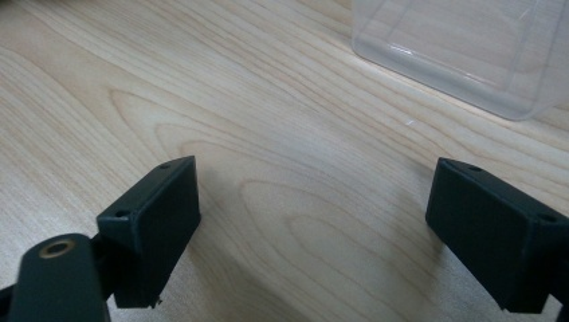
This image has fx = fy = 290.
Operator: Which lies at the greater depth: point column 469, row 220 or point column 273, row 195?
Robot: Point column 273, row 195.
Operator: Quick sanity check: point column 189, row 42 more than 10 inches out from the camera? Yes or no?
Robot: No.
Operator: Estimate how far from the lens point column 418, row 291 is. (in inches)
Robot: 3.8 inches.
Operator: Point column 463, row 138 or point column 136, row 263: which one is farther away from the camera?
Robot: Point column 463, row 138.
Operator: Say the depth of point column 358, row 236. (in inches)
Robot: 4.2 inches.
Operator: Could you work out the distance between point column 136, row 263 and point column 189, row 42 (inches)?
Robot: 4.7 inches.
